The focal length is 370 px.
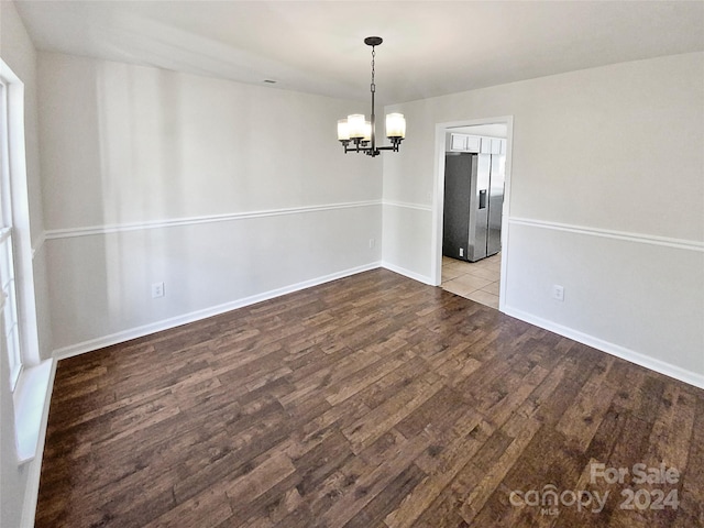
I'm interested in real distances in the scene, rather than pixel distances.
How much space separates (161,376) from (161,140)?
2075 mm

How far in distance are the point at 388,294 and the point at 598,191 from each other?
238 centimetres

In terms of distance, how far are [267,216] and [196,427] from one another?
2488 millimetres

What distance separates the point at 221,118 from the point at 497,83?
2.75m

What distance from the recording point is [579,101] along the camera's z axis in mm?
3141

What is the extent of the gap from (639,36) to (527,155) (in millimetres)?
1335

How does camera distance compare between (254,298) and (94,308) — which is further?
(254,298)

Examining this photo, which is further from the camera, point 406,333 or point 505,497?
point 406,333

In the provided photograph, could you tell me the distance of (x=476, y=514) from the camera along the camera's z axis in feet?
5.64

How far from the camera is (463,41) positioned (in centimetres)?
244

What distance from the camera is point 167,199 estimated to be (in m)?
3.47

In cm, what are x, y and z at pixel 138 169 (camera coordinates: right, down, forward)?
(-190, -84, 326)

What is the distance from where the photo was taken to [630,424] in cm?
231

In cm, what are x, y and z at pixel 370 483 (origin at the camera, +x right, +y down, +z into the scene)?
(9, 113, 188)

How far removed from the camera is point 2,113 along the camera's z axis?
2043 mm

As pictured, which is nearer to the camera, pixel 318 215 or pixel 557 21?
pixel 557 21

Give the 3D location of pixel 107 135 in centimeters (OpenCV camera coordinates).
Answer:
(-204, -107, 306)

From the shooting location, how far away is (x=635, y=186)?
2904 mm

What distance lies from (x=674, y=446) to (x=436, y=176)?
3.32 metres

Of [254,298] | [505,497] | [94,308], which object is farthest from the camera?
[254,298]

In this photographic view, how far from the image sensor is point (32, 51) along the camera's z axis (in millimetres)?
2527

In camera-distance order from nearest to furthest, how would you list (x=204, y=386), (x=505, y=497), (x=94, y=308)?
(x=505, y=497)
(x=204, y=386)
(x=94, y=308)

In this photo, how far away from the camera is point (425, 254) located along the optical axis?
4898mm
